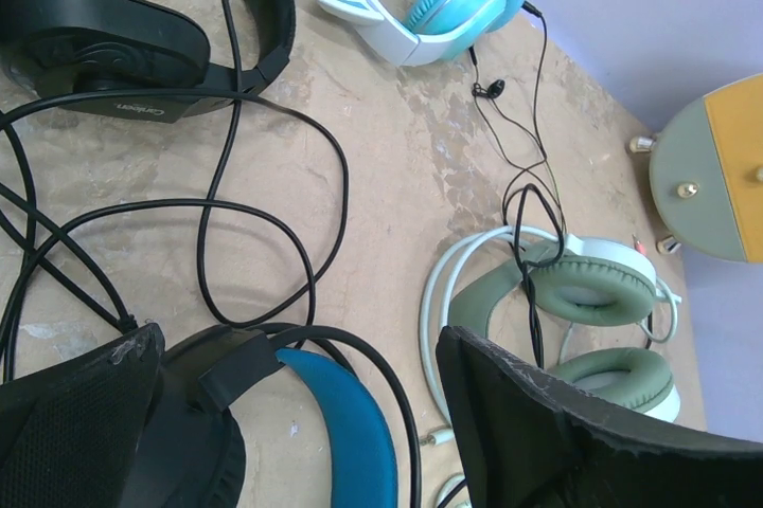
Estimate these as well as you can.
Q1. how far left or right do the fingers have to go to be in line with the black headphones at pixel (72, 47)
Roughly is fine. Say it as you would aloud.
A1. left nine centimetres

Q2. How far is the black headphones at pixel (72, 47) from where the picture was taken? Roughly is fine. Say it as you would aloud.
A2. seventeen centimetres

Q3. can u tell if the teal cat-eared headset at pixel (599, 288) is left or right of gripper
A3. right

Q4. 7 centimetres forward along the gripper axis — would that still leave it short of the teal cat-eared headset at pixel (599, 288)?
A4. yes

